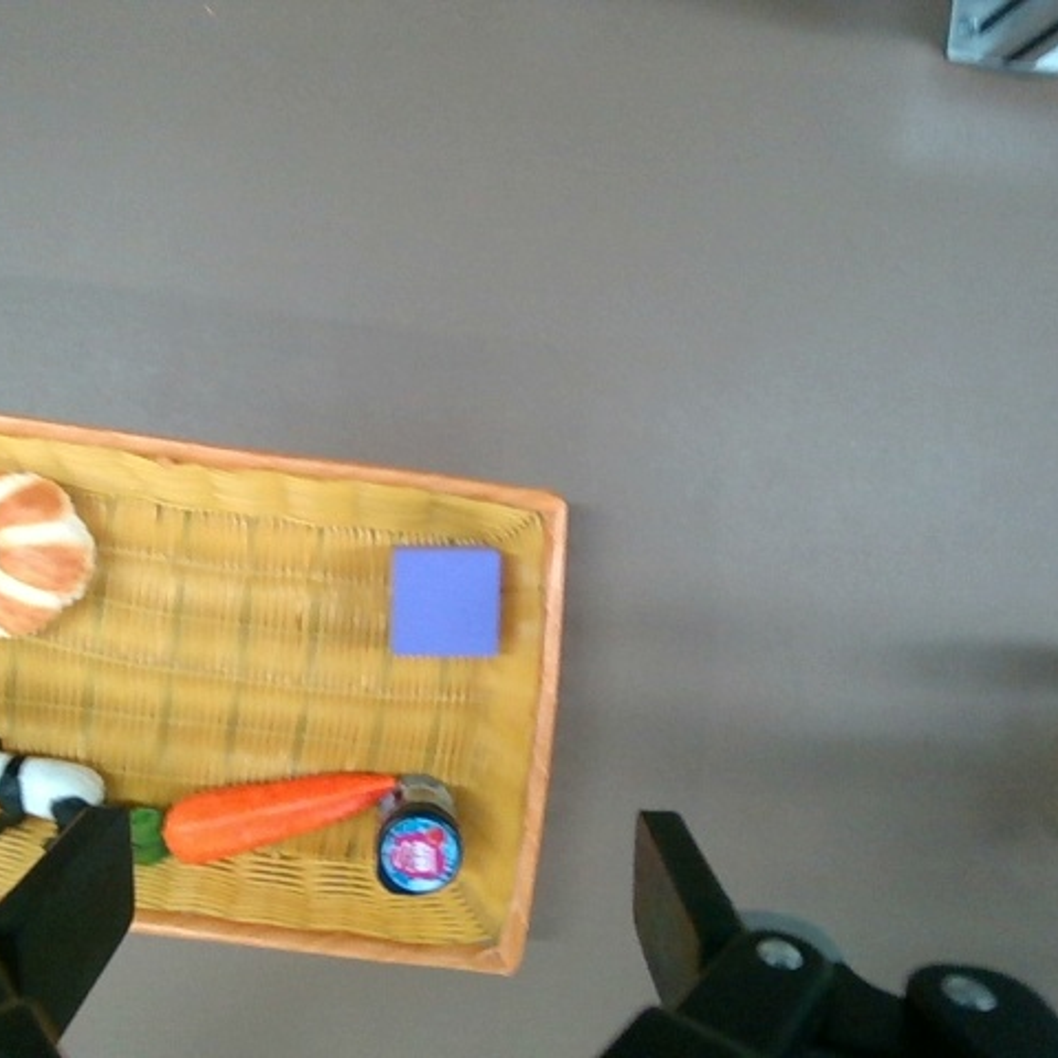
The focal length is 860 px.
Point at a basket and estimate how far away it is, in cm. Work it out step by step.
Position in the image: (221, 655)
Endpoints: (171, 935), (223, 451)
Apparent size = sqrt((223 - 171)**2 + (935 - 451)**2) = 487 px
Real size ~ 27.7 cm
Distance from the camera = focal length * real size / apparent size = 860 * 27.7 / 487 = 48.9 cm
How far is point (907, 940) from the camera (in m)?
0.58
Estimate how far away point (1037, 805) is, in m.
0.58
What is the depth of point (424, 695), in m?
0.55
